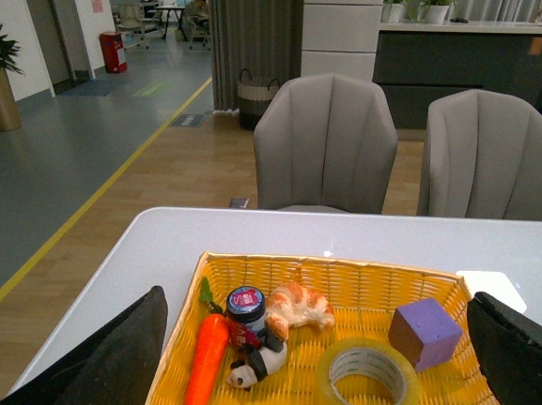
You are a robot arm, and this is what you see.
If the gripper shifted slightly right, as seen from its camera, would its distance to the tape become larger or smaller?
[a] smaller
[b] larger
[a]
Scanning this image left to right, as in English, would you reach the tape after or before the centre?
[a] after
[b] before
[a]
